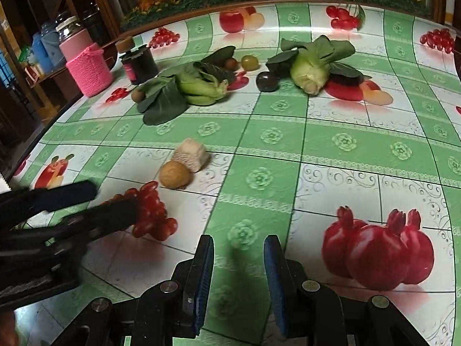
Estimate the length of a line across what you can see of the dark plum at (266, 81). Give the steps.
True size ≈ 2.8 cm
Opposite edges: (255, 81), (279, 81)
Apparent size = 279 − 255 = 24 px
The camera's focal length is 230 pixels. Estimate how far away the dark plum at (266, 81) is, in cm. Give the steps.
Depth = focal length × true size / apparent size = 230 × 2.8 / 24 = 26.8 cm
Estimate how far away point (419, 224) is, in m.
0.131
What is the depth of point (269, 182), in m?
0.181
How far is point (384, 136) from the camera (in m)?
0.187
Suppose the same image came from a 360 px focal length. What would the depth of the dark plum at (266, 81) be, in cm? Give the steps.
Depth = focal length × true size / apparent size = 360 × 2.8 / 24 = 42.0 cm
